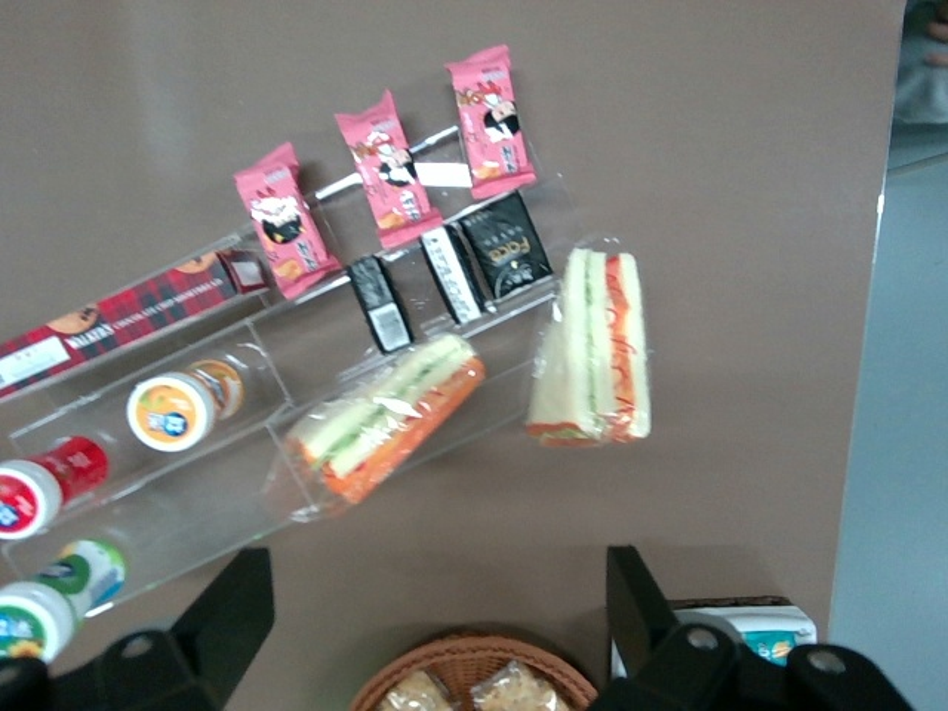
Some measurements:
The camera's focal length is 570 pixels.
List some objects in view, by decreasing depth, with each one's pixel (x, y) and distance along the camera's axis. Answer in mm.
- brown wicker basket: [461, 662], 597 mm
- clear acrylic display stand: [171, 516], 572 mm
- pink snack packet: [298, 256], 493 mm
- pink snack packet: [400, 206], 490 mm
- pink snack packet: [498, 160], 489 mm
- red plaid cookie box: [206, 282], 450 mm
- white plastic bottle: [40, 615], 358 mm
- wrapped sandwich: [591, 382], 342 mm
- wrapped sandwich: [350, 445], 335 mm

